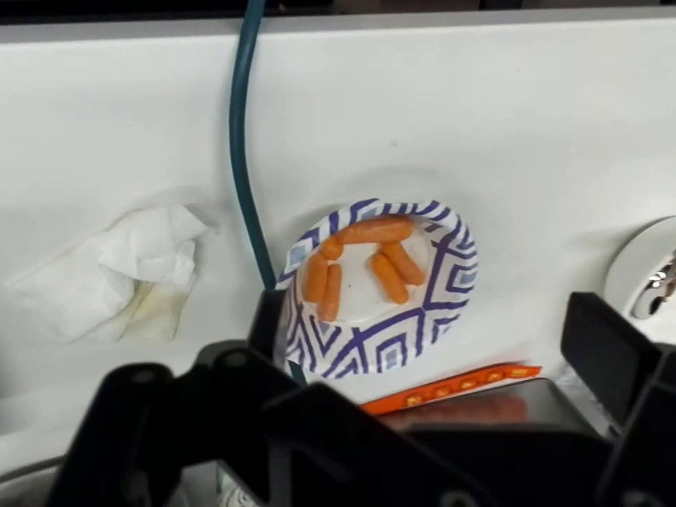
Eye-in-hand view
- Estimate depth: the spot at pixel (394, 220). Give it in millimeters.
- 345 millimeters
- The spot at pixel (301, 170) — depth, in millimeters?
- 317 millimeters
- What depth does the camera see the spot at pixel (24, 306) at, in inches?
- 12.4 inches
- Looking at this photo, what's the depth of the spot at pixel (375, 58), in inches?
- 11.5 inches
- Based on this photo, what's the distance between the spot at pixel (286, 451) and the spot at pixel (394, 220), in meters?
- 0.262 meters
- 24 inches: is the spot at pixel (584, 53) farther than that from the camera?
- No
